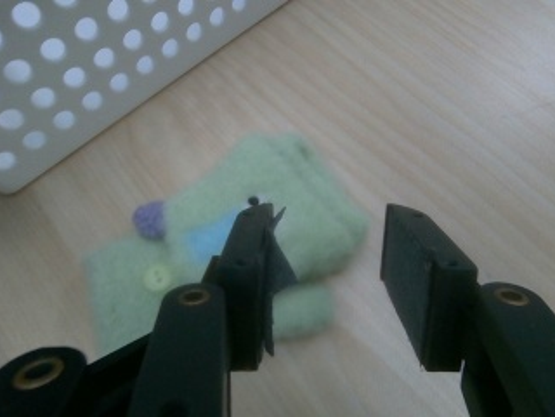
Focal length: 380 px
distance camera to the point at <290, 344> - 6.1 inches
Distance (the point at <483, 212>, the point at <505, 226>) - 0.4 inches
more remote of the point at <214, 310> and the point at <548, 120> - the point at <548, 120>
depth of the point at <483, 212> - 6.7 inches
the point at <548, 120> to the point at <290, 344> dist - 6.7 inches
